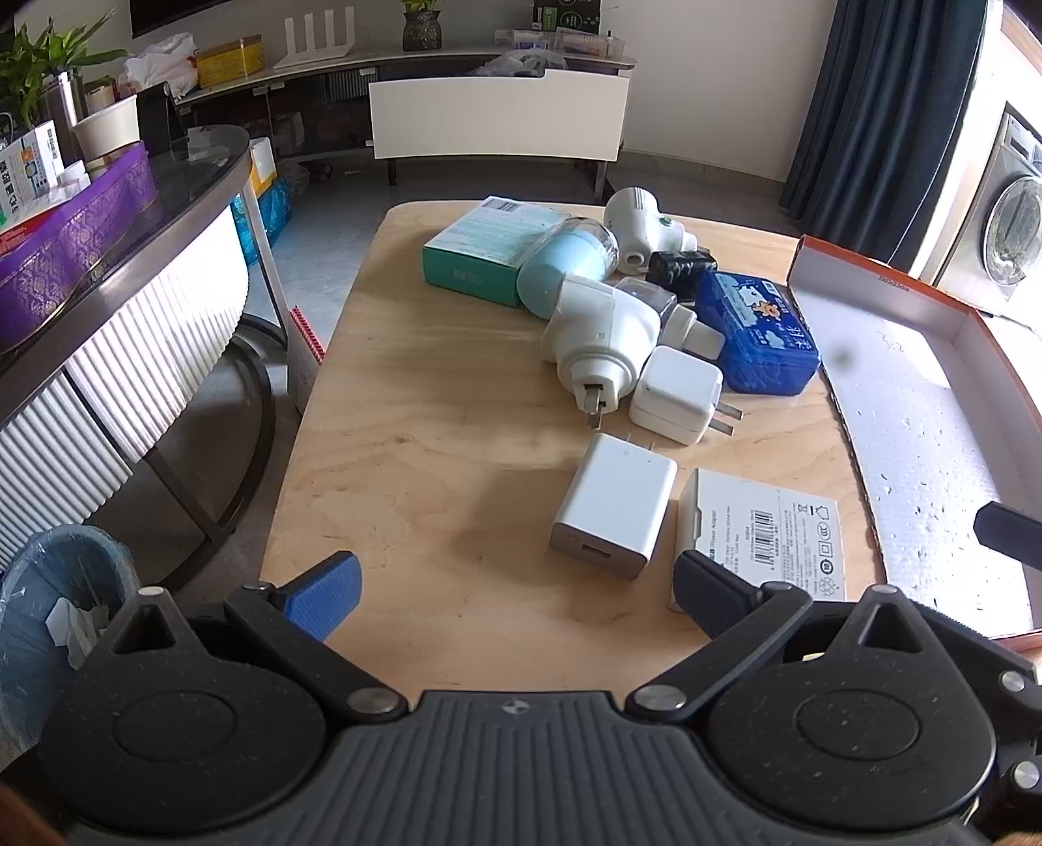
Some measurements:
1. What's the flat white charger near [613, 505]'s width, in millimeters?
39 mm.
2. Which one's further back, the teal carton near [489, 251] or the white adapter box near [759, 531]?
The teal carton.
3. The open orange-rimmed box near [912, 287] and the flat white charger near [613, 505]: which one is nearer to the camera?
The flat white charger.
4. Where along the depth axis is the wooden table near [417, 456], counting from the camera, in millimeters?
226 mm.
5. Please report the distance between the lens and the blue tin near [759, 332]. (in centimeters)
25 cm.
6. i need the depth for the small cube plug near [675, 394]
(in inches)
9 in.
